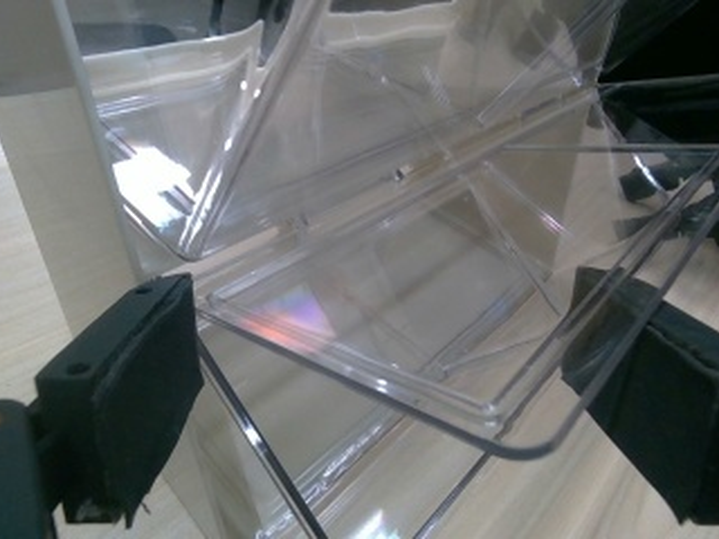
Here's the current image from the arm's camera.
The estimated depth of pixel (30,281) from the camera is 25.8 cm.
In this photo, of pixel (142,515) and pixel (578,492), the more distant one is pixel (578,492).
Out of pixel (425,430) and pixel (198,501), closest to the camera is pixel (198,501).
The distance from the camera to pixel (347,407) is 23.7 cm.
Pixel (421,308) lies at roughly 29.9 cm from the camera.
